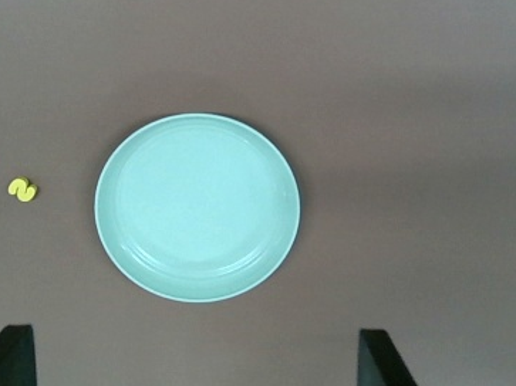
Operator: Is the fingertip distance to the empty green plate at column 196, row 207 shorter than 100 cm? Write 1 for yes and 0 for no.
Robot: 1
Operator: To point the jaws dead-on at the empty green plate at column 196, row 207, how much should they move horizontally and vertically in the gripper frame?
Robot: left 2.7 cm, then down 5.3 cm
